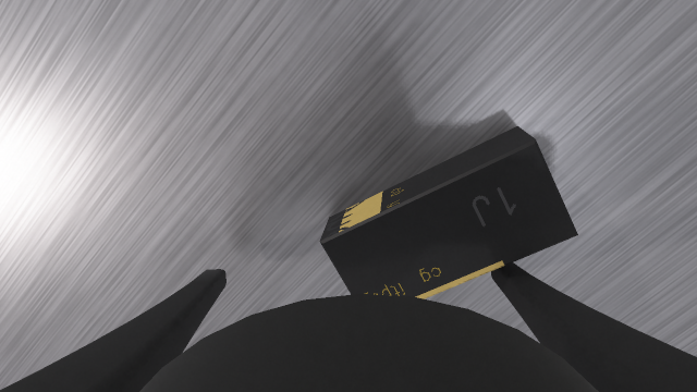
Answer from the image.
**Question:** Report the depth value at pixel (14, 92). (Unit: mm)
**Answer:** 163 millimetres.

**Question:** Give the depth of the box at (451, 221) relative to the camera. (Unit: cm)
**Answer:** 13.7 centimetres.

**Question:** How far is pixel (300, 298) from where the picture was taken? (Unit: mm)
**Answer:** 176 millimetres.

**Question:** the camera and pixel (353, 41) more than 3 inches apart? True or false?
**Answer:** True.

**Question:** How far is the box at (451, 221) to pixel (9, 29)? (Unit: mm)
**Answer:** 153 millimetres.

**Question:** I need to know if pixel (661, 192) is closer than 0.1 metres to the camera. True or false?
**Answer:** False.

